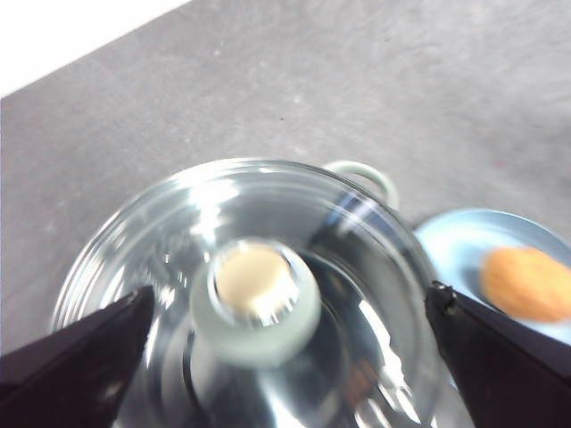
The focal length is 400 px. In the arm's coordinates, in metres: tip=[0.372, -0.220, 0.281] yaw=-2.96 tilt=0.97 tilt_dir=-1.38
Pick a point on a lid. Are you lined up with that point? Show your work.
Lid: at (160, 240)
Spot straight below the gripper: (298, 414)
Offset right in the image ≈ -0.094 m
Offset up in the image ≈ 0.093 m
Image right, in the arm's axes = (cos(yaw), sin(yaw)) = (cos(-2.96), sin(-2.96)) = (-0.984, -0.181)
Image up, in the arm's axes = (-sin(yaw), cos(yaw)) = (0.181, -0.984)
Move = offset right · image right + offset up · image up = -0.094 · (-0.984, -0.181) + 0.093 · (0.181, -0.984) = (0.109, -0.074) m
Goal = tip + move = (0.372, -0.220) + (0.109, -0.074) = (0.481, -0.294) m
Distance to move = √(0.109² + (-0.074)²) = 0.132 m
Lined up (within 0.02 m)? 0.132 ≥ 0.02, so no
